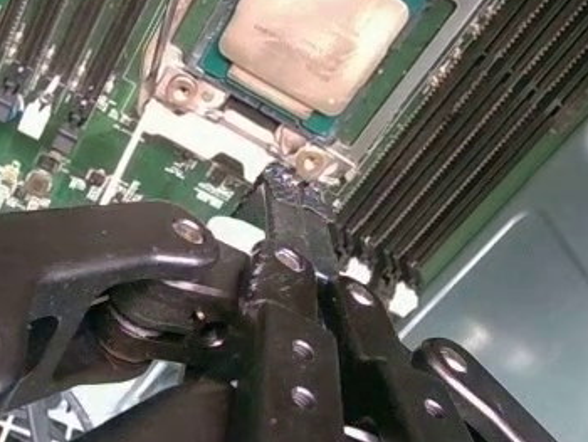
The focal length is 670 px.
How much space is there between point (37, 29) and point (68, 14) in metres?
0.010

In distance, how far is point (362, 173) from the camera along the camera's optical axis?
0.225 m

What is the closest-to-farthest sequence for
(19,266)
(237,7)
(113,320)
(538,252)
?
(19,266)
(113,320)
(237,7)
(538,252)

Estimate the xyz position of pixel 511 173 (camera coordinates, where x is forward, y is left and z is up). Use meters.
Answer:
(0.227, -0.071, 0.015)

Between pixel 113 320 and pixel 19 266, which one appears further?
pixel 113 320

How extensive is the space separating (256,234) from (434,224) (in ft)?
0.351

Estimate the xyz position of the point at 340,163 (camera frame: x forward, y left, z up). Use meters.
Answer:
(0.220, -0.015, 0.018)

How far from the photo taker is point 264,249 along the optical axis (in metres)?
0.125

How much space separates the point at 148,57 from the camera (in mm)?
198

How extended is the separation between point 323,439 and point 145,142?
15.6 centimetres

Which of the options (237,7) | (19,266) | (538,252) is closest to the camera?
(19,266)

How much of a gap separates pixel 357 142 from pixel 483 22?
50mm

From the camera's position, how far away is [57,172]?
0.218 metres

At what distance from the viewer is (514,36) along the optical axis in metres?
0.203

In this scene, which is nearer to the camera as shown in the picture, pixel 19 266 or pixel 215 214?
pixel 19 266

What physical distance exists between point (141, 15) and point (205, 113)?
34 mm

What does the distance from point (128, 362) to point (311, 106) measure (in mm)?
116

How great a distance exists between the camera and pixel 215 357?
4.07 inches

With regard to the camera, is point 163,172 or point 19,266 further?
point 163,172

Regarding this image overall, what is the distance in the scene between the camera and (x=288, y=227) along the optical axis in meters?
0.143

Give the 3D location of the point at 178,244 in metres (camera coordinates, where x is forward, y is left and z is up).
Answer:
(0.109, 0.019, -0.004)

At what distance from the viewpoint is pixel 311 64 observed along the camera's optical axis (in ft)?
0.643

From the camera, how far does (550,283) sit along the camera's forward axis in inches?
7.97
